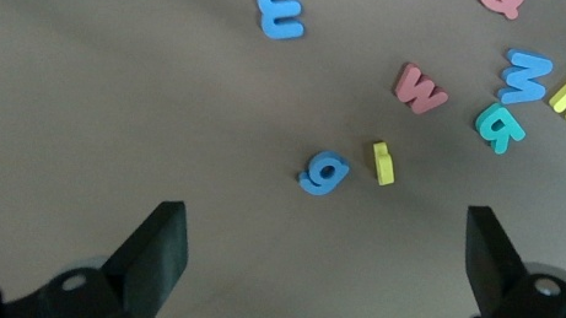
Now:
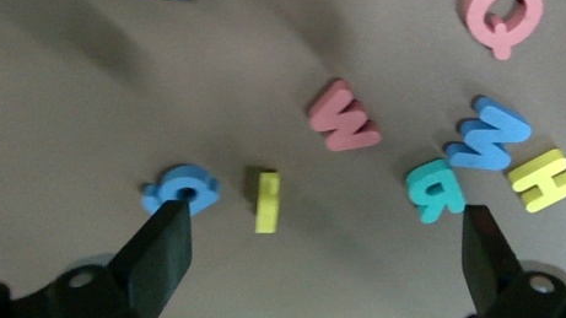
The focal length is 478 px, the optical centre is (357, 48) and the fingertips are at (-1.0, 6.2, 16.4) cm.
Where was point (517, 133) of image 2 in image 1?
[543, 67]
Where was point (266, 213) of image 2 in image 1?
[385, 167]
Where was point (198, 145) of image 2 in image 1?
[327, 135]
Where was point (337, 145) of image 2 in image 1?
[419, 109]
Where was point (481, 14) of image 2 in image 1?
out of view
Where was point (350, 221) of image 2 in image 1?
[444, 165]
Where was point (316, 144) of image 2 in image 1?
[405, 112]
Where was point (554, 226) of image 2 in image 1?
out of view
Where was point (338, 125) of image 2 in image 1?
[416, 94]
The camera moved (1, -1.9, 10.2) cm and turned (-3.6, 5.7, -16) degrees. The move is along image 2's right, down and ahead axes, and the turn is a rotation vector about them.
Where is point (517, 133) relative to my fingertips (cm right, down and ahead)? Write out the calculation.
Match in image 1: (543, 67)
Lens distortion: small
Without the rotation = (543, 67) rotated by (3.6, -5.7, 16) degrees = (482, 79)
Disparity in y = 79 − 133 = -54 px
Pixels from centre = 79 − 48 = 31 px
Depth = (focal length × move down − pixels from centre × move ahead) ÷ disparity = (478 × (-1.9) − 31 × 10.2) ÷ (-54) = (-908.2 − 316.2) ÷ (-54) = -1224.4 ÷ (-54) = 22.7 cm
Right of the camera = (x − centre x) × depth ÷ focal length = (517 − 357) × 22.7 ÷ 478 = 7.6 cm
Down from the camera = (y − centre y) × depth ÷ focal length = (133 − 48) × 22.7 ÷ 478 = 4.0 cm
Offset = (right, down, depth) − fingertips = (7.6, 4.0, 22.7) − (-1.0, 6.2, 16.4) = (8.6, -2.2, 6.3) cm
Between the fingers? no
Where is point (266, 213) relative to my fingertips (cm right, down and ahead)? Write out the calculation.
Match in image 1: (385, 167)
Lens distortion: small
Without the rotation = (385, 167) rotated by (3.6, -5.7, 16) degrees = (309, 133)
Disparity in y = 133 − 213 = -80 px
Pixels from centre = 133 − 48 = 85 px
Depth = (focal length × move down − pixels from centre × move ahead) ÷ disparity = (478 × (-1.9) − 85 × 10.2) ÷ (-80) = (-908.2 − 867) ÷ (-80) = -1775.2 ÷ (-80) = 22.2 cm
Right of the camera = (x − centre x) × depth ÷ focal length = (266 − 357) × 22.2 ÷ 478 = -4.2 cm
Down from the camera = (y − centre y) × depth ÷ focal length = (213 − 48) × 22.2 ÷ 478 = 7.7 cm
Offset = (right, down, depth) − fingertips = (-4.2, 7.7, 22.2) − (-1.0, 6.2, 16.4) = (-3.2, 1.5, 5.8) cm
Between the fingers? no
